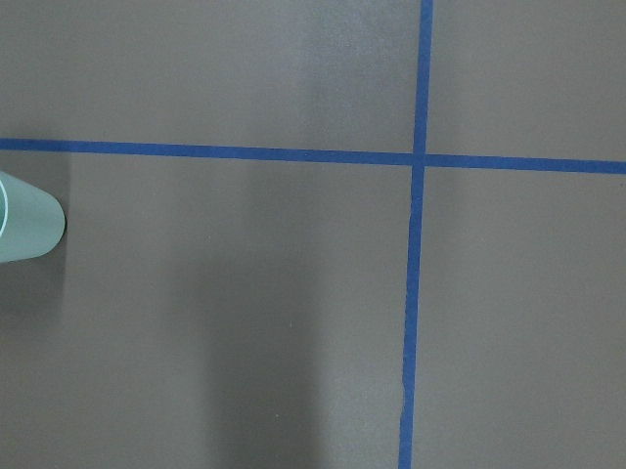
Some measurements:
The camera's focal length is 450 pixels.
> Depth of pixel (516, 20) from the viewer?
A. 37 centimetres B. 108 centimetres C. 63 centimetres D. 185 centimetres
A. 37 centimetres
> What's the distance from my viewpoint to pixel (263, 362)?
A. 143 centimetres B. 73 centimetres C. 37 centimetres D. 19 centimetres
C. 37 centimetres
> Can you tell how far pixel (77, 383) is from the camera?
A. 38 centimetres B. 19 centimetres
A. 38 centimetres
> How far would I have to move to get from pixel (77, 383) to pixel (516, 20) in a straight line?
A. 48 centimetres B. 10 centimetres C. 22 centimetres D. 5 centimetres
A. 48 centimetres
> Can you tell how far pixel (15, 387) is from the camera?
A. 38 centimetres B. 19 centimetres
A. 38 centimetres
> distance camera pixel (603, 153)
A. 36 centimetres B. 22 centimetres C. 14 centimetres D. 59 centimetres
A. 36 centimetres
